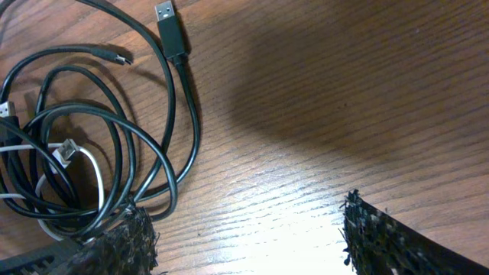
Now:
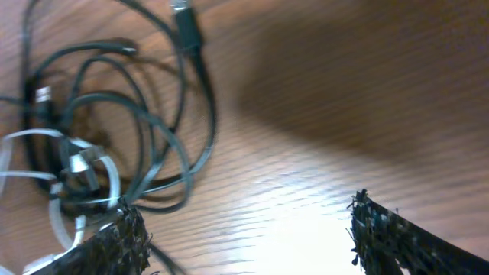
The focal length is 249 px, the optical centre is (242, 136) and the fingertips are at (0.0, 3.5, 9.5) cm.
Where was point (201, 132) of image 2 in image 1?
[187, 144]
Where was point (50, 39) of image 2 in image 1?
[19, 46]
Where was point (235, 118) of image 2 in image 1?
[219, 126]
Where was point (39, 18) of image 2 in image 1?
[8, 21]
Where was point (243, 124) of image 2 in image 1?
[228, 131]
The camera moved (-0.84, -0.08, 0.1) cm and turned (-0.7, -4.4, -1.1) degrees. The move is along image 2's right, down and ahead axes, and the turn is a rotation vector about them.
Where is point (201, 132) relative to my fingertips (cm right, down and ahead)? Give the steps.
Match in image 1: (187, 144)
Lens distortion: small
Corrected for the turn = (187, 144) rotated by (0.7, 4.4, 1.1) degrees = (207, 140)
Shift in y = 140 - 132 = 8 px, too small to triangulate
Depth by eye ≈ 17.5 cm
Right of the camera = (x - centre x) · depth / focal length = (201 - 242) · 17.5 / 249 = -2.9 cm
Down from the camera = (y - centre y) · depth / focal length = (132 - 136) · 17.5 / 249 = -0.3 cm
From the fingertips = (right, down, depth) - fingertips = (-2.9, -0.3, 17.5) - (0.0, 3.5, 9.5) = (-2.9, -3.8, 8.0) cm
Is that point where the fingertips would close? no
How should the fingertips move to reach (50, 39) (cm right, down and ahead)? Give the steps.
Match in image 1: (19, 46)
Lens distortion: small
Corrected for the turn = (19, 46) rotated by (0.7, 4.4, 1.1) degrees = (52, 44)
Shift in y = 44 - 39 = 5 px, too small to triangulate
Depth by eye ≈ 21.3 cm
Right of the camera ≈ -16.6 cm
Down from the camera ≈ -8.4 cm
From the fingertips = (right, down, depth) - fingertips = (-16.6, -8.4, 21.3) - (0.0, 3.5, 9.5) = (-16.6, -11.9, 11.8) cm
Is that point where the fingertips would close? no
